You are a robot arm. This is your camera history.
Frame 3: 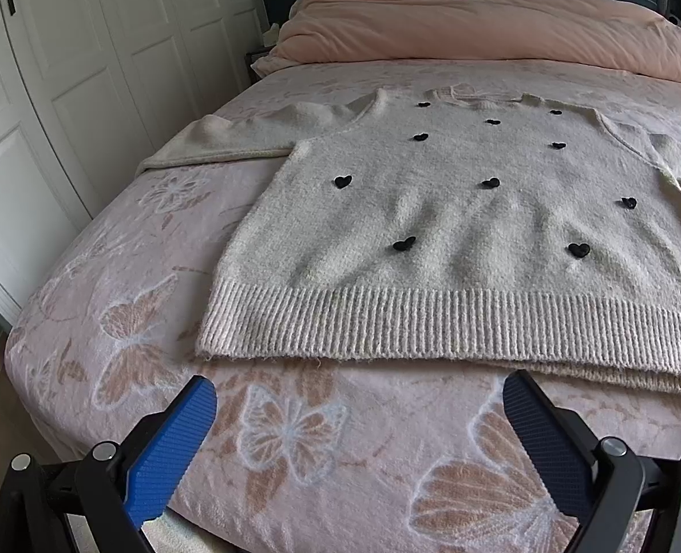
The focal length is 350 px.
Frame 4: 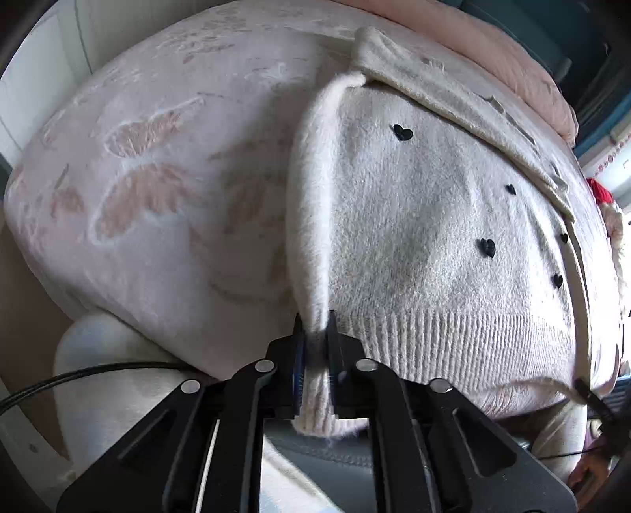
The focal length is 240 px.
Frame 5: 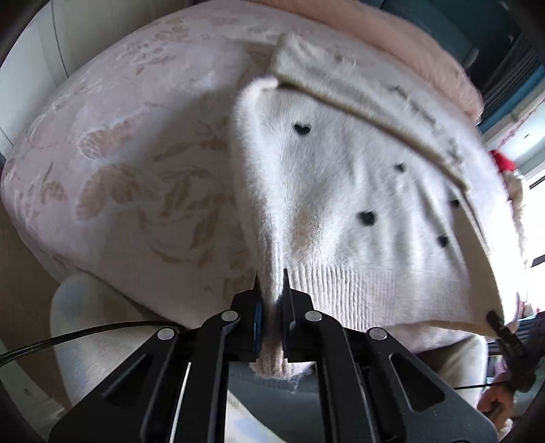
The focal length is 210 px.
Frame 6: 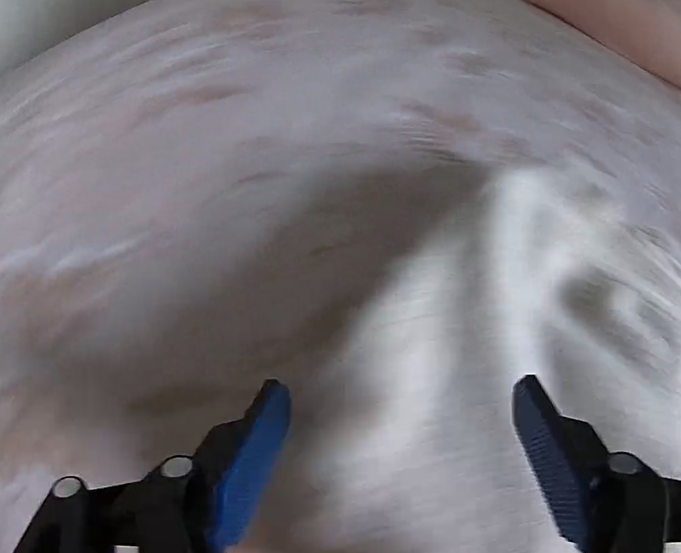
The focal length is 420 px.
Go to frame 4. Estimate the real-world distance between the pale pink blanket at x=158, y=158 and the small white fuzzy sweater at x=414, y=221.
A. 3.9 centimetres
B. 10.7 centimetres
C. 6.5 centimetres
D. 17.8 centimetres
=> D.
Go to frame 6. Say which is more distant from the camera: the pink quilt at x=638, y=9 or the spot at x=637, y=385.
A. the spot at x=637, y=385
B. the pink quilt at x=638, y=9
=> B.
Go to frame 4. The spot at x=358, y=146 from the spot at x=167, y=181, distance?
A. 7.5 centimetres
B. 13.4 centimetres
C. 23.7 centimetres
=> B.
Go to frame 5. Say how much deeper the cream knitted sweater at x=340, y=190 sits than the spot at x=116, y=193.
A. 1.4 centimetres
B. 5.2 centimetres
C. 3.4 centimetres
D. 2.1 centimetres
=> B.
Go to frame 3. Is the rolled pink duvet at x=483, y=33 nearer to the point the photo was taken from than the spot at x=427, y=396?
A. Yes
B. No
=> B.
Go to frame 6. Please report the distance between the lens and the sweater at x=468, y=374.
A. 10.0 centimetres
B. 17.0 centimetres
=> B.
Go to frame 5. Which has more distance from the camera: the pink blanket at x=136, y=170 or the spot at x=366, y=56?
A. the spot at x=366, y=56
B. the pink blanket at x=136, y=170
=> A.
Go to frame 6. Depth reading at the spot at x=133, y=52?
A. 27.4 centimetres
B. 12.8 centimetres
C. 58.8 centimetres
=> A.
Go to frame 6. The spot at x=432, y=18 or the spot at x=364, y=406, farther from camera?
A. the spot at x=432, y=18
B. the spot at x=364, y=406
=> A.
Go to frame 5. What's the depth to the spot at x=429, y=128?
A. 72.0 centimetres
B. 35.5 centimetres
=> B.
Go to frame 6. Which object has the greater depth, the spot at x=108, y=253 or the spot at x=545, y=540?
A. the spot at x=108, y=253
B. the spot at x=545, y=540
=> A.
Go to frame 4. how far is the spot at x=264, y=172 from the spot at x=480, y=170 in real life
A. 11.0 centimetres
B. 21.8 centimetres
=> B.
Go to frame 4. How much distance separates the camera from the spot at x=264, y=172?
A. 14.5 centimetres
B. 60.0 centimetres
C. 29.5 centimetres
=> A.
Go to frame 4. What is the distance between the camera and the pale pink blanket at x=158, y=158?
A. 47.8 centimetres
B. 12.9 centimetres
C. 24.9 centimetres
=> B.
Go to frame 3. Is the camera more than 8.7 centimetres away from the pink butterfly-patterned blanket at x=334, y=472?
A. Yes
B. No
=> A.
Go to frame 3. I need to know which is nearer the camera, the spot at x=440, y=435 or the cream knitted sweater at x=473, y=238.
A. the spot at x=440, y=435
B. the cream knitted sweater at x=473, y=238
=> A.
